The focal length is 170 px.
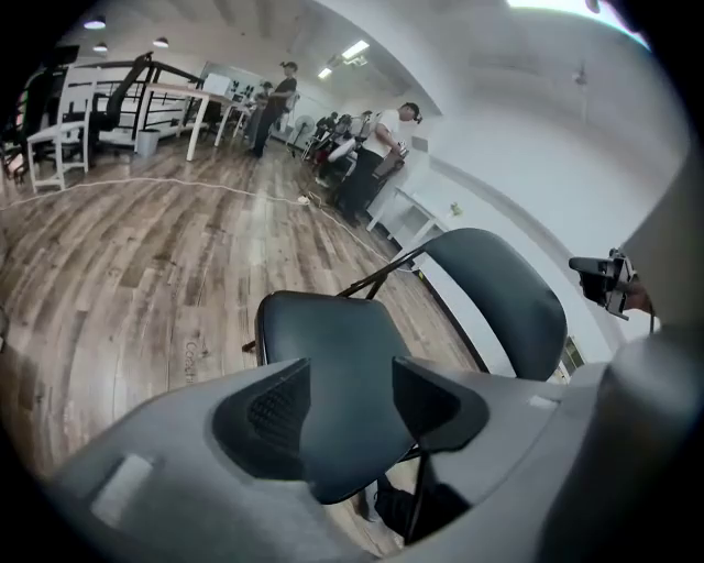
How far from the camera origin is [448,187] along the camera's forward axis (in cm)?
202.4

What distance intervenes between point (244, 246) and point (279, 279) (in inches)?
12.35

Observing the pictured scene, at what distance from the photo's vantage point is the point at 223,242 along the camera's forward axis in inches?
32.20

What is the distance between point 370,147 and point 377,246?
1.290 meters

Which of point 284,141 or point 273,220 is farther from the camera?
point 284,141

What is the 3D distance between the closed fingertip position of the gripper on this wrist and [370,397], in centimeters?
25.8

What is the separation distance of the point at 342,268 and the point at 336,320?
96.6 cm

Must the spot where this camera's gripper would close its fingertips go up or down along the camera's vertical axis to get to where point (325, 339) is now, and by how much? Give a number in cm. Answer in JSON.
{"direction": "down", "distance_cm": 7.2}

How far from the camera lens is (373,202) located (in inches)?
118.84

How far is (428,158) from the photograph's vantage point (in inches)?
86.69

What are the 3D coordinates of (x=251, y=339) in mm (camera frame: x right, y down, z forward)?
(-403, 245, 590)

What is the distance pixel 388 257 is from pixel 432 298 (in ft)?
2.601

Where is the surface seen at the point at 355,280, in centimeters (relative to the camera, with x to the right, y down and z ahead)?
(3.7, 1.8, 131.3)

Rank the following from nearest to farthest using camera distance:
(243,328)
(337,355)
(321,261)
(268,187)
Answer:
(337,355)
(243,328)
(321,261)
(268,187)

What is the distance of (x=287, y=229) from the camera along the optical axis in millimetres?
1283

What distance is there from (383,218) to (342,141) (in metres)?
1.646

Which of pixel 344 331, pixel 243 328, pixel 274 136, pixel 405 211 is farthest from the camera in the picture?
pixel 274 136

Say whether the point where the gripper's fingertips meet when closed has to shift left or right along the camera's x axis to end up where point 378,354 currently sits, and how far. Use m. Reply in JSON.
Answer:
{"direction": "right", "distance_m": 0.060}

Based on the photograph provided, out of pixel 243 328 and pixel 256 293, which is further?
pixel 256 293

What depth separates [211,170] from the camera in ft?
4.069

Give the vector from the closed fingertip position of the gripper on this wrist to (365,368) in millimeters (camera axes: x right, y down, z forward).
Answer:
(24, 143, 223)

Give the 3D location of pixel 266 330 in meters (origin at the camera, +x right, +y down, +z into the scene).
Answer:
(-0.152, 0.093, 0.273)

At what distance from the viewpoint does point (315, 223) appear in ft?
5.343

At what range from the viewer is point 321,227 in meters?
1.651

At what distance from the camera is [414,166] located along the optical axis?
234.0 centimetres

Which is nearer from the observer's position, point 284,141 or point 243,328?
point 243,328

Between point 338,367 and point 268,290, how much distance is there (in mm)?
647
